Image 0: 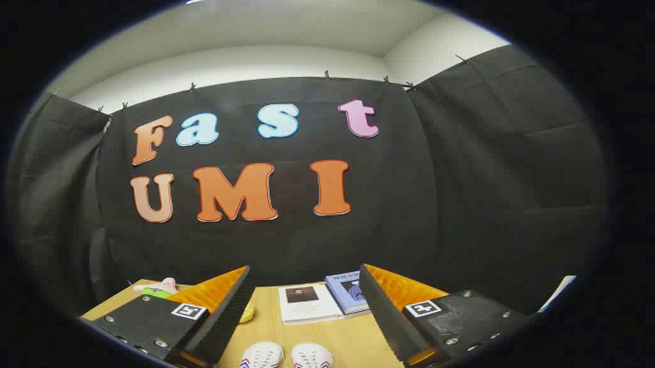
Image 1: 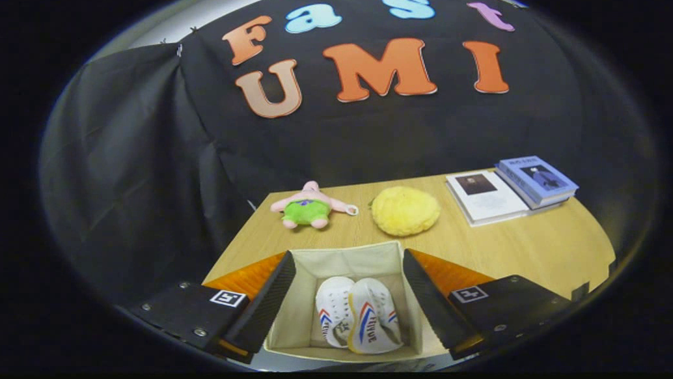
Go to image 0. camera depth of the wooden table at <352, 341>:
39.0 centimeters
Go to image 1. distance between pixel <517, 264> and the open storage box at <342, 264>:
37.1 centimeters
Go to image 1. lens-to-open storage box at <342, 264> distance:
35.4 centimeters
